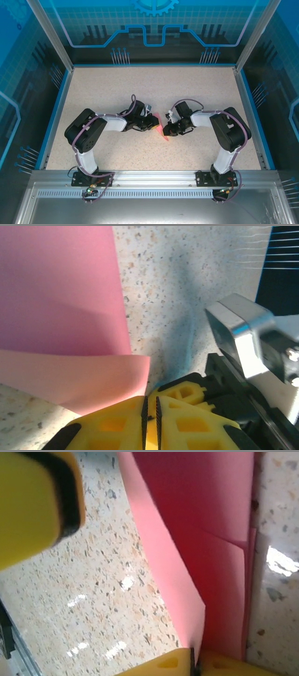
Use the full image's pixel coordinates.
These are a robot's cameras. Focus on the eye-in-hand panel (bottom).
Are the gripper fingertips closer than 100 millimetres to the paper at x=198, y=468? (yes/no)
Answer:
Yes.
